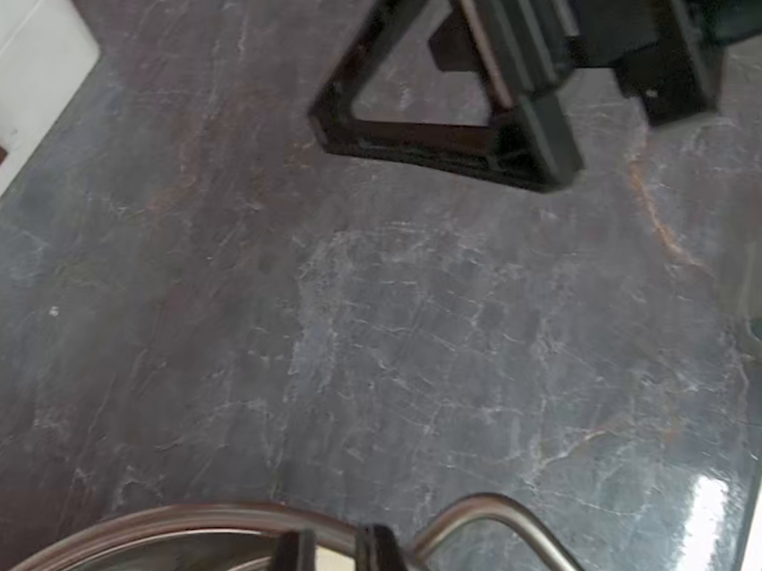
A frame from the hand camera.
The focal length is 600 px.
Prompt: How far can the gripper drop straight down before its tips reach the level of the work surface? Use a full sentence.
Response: The fingertips are 269 millimetres off the work surface.

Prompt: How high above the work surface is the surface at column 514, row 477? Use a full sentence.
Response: Measured up from the work surface, the surface at column 514, row 477 is at 0 millimetres.

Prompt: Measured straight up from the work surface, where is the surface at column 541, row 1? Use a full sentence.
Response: The surface at column 541, row 1 is 277 millimetres above the work surface.

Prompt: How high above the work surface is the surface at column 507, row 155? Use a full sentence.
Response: The surface at column 507, row 155 is 252 millimetres above the work surface.

